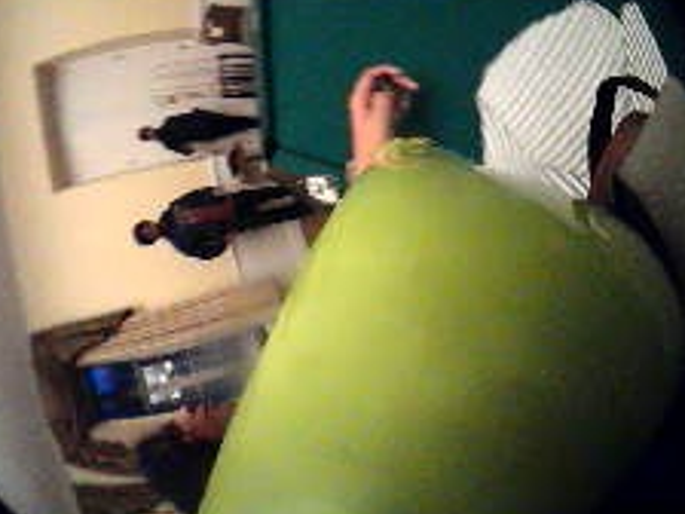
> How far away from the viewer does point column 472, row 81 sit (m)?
About 0.248 m.
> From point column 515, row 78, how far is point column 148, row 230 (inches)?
Estimated: 94.1 in.
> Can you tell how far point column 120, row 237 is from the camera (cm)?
198.5 cm, roughly.
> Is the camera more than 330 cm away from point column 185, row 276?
no
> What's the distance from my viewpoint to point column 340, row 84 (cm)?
It's about 45.3 cm away.
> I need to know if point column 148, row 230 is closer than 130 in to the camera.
yes
